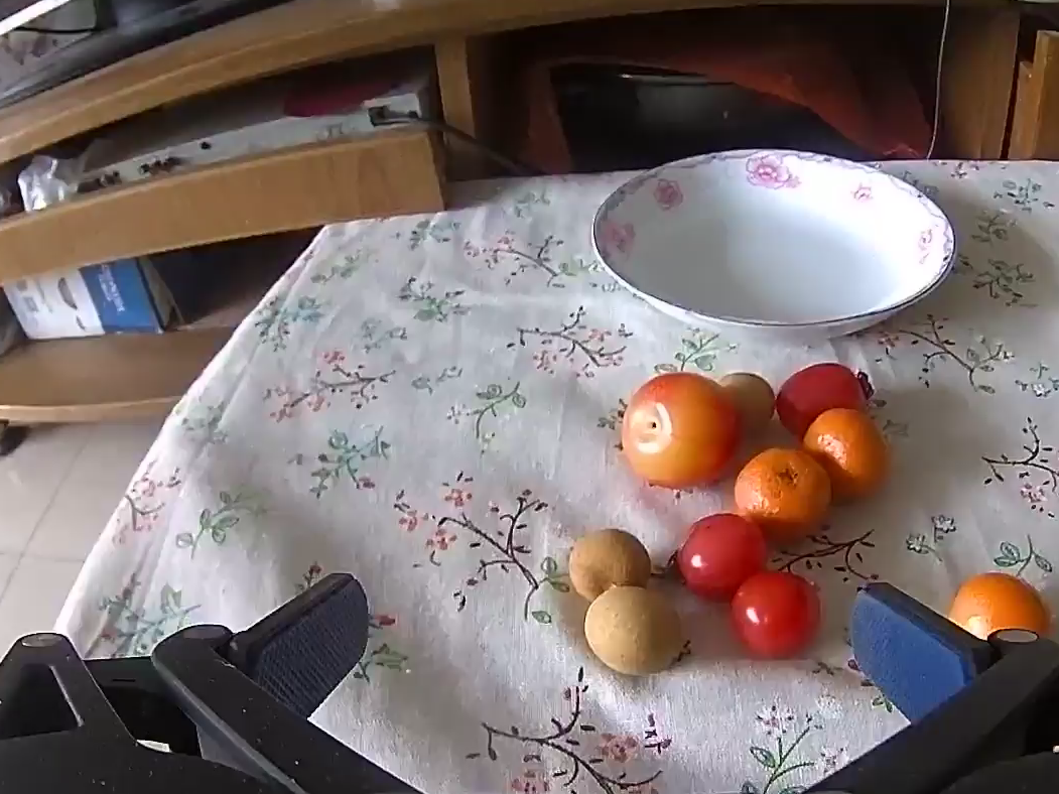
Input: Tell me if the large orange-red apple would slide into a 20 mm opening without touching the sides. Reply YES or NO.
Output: NO.
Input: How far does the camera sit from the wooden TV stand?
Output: 404 mm.
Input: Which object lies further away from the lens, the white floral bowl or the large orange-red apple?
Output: The white floral bowl.
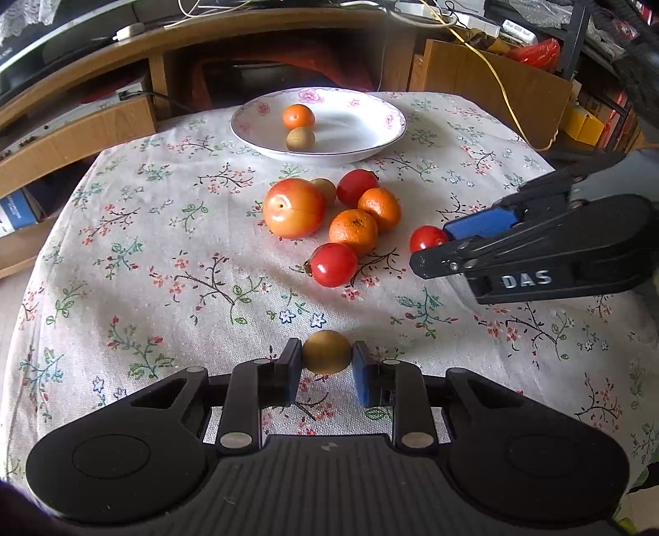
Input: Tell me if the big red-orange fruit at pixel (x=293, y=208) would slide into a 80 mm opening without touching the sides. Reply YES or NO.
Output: YES.
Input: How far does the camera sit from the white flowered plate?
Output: 336 mm.
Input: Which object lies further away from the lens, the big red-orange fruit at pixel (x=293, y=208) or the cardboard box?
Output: The cardboard box.
